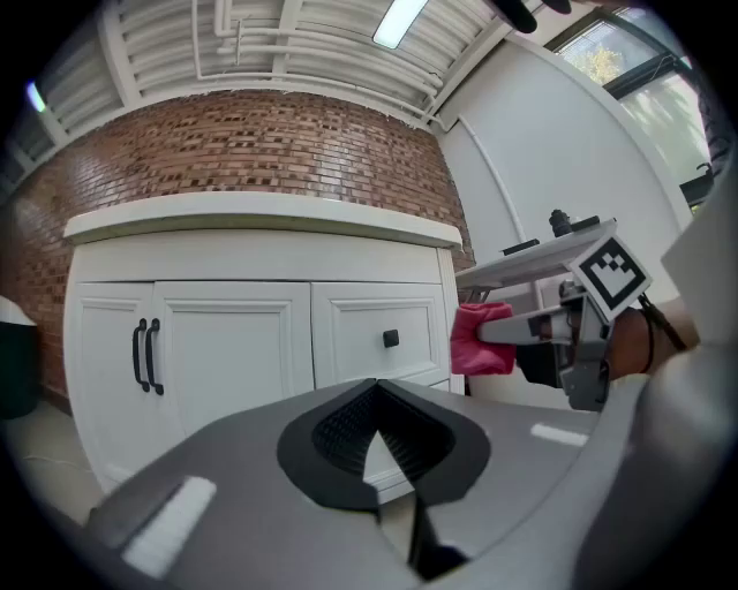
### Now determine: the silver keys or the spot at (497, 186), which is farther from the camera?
no silver keys visible

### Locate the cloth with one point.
(471, 356)

